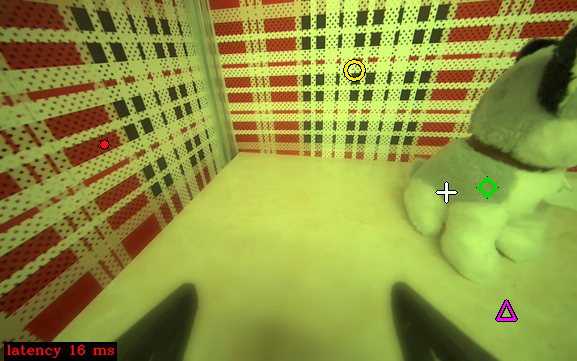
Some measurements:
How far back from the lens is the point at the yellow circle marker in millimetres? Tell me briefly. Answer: Maybe 439 mm.
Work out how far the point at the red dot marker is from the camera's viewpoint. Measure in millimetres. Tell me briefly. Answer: Somewhere near 284 mm.
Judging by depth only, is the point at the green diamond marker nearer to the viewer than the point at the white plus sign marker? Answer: yep
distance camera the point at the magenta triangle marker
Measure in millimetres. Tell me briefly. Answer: 209 mm from the camera.
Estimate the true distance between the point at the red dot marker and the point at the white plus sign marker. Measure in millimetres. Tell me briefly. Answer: About 464 mm apart.
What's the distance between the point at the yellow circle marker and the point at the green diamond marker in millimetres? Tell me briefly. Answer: Estimated: 325 mm.
